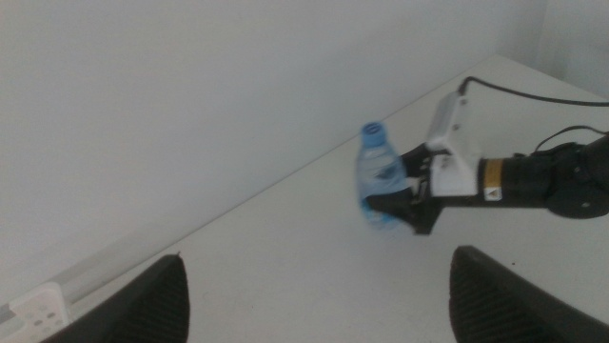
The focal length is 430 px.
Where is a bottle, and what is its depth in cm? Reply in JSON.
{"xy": [379, 167], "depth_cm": 51.1}
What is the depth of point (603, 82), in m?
0.877
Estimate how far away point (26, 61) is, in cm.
45.0
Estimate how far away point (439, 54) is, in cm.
80.0
